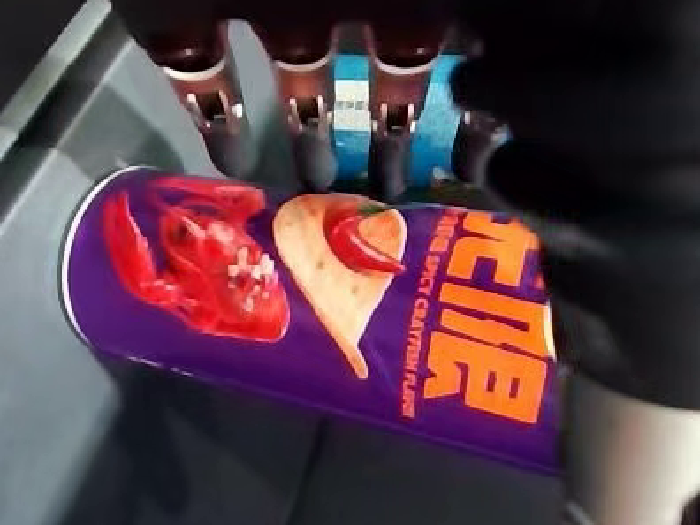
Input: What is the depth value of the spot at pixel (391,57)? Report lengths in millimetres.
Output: 131 mm
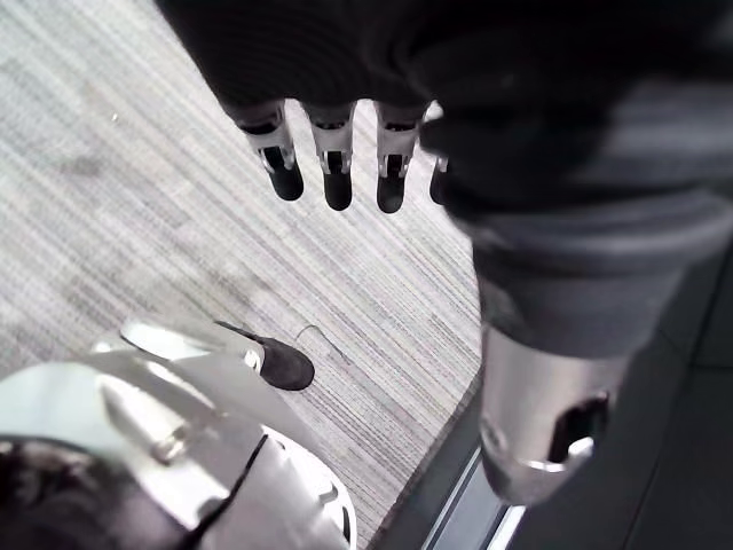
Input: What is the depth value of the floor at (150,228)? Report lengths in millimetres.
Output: 540 mm
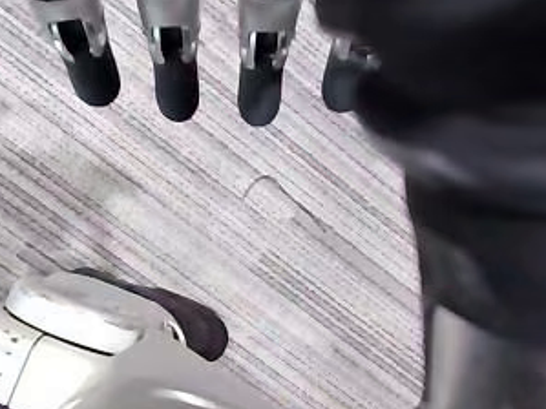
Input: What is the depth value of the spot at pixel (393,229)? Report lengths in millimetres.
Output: 672 mm
